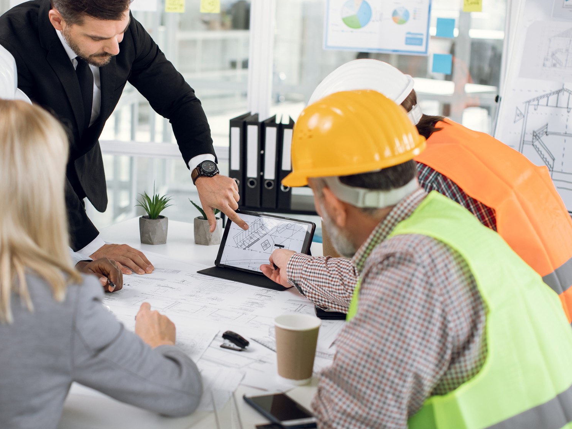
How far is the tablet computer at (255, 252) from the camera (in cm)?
185.7
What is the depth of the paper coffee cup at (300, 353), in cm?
119.8
